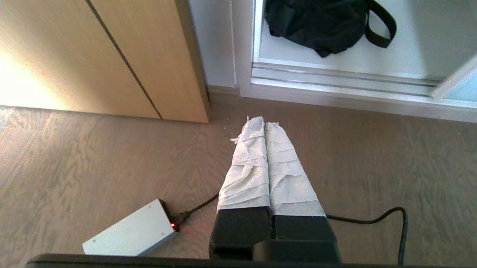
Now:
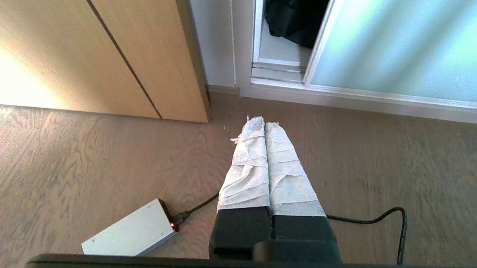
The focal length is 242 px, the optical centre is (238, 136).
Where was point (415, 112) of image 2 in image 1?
[415, 112]
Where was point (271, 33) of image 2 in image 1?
[271, 33]
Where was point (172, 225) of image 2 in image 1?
[172, 225]
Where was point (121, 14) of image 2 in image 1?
[121, 15]
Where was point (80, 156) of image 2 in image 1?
[81, 157]
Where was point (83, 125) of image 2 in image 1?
[84, 126]
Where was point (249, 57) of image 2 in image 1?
[249, 58]
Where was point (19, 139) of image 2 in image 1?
[20, 140]
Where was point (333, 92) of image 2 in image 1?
[334, 92]
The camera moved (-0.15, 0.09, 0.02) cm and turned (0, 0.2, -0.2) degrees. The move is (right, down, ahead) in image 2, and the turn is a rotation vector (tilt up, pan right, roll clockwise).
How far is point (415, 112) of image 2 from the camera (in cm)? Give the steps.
Match in image 1: (415, 112)
Lens distortion: small
Corrected for the turn = (415, 112) rotated by (0, -0.2, 0.2) degrees = (414, 113)
Disparity in x = 414 − 415 = -1 px, too small to triangulate
Depth by eye ≈ 81.5 cm
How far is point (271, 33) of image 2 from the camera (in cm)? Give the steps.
Match in image 1: (271, 33)
Lens distortion: small
Corrected for the turn = (271, 33) rotated by (0, -0.2, 0.2) degrees = (270, 33)
Disparity in x = 270 − 271 = -1 px, too small to triangulate
Depth by eye ≈ 84.6 cm
